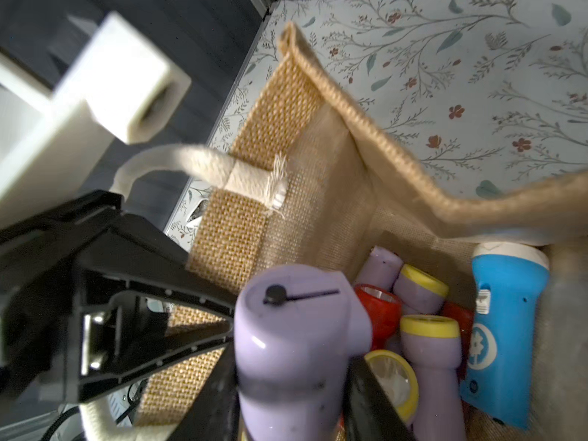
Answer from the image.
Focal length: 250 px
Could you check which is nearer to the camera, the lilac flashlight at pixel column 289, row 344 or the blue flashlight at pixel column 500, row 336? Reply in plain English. In this photo, of the lilac flashlight at pixel column 289, row 344 and the blue flashlight at pixel column 500, row 336, the one closer to the camera is the lilac flashlight.
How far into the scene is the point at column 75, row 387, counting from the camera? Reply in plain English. In camera coordinates, the point at column 75, row 387 has a depth of 91 millimetres.
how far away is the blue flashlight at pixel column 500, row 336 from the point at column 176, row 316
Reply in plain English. The Euclidean distance from the point at column 176, row 316 to the blue flashlight at pixel column 500, row 336 measures 216 millimetres.
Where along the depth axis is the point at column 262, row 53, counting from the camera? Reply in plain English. Looking through the camera, the point at column 262, row 53 is about 492 millimetres away.
